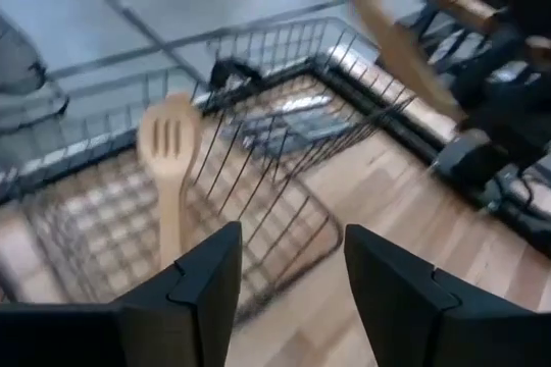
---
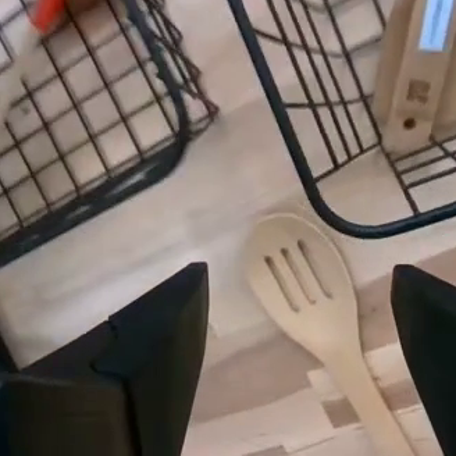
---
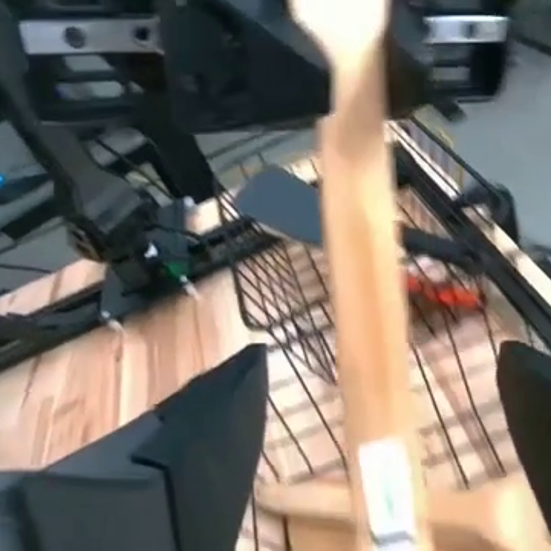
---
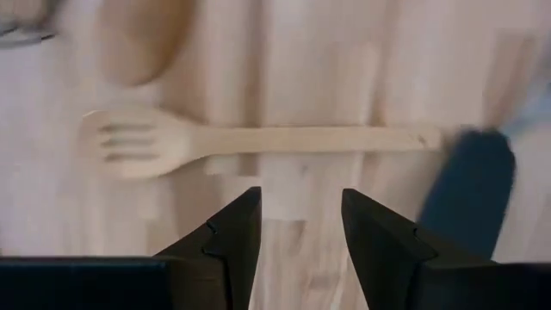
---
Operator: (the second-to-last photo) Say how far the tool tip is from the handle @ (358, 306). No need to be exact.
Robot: Straight-line range from the fingertips to the handle @ (358, 306): 3cm.
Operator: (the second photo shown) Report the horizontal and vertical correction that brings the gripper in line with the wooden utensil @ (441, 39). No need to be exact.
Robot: To center the wooden utensil @ (441, 39) on the tool axis, the gripper moves 8cm right and 6cm up.
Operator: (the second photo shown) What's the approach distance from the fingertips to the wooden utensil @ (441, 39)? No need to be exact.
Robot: The remaining forward travel before the fingers are even with the wooden utensil @ (441, 39) is 15cm.
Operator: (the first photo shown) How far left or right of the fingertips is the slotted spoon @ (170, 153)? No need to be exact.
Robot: The TCP must translate sideways to align with the slotted spoon @ (170, 153), by 12cm left.
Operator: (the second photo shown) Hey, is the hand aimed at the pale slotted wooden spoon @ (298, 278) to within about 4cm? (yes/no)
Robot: no
